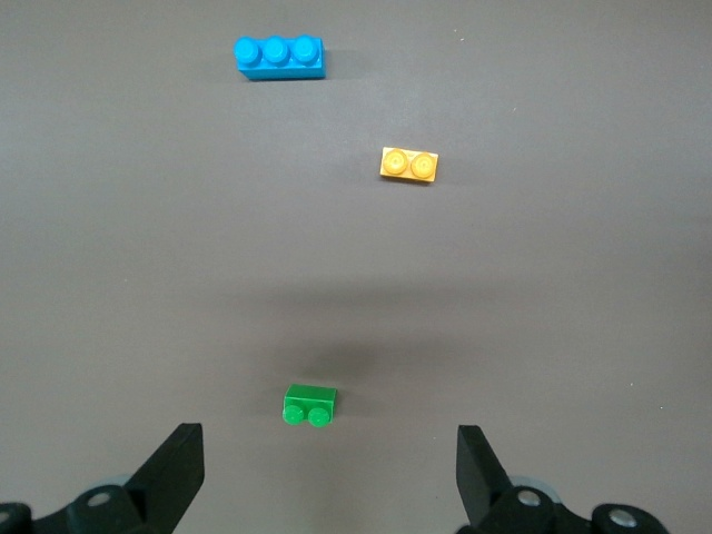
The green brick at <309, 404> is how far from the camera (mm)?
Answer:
546 millimetres
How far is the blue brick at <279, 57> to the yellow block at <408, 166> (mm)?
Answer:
182 millimetres
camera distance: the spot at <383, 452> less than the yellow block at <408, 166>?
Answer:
No
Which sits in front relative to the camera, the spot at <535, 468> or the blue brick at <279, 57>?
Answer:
The blue brick at <279, 57>
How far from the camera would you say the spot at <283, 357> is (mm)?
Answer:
575 millimetres
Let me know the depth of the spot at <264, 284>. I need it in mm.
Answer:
557 millimetres
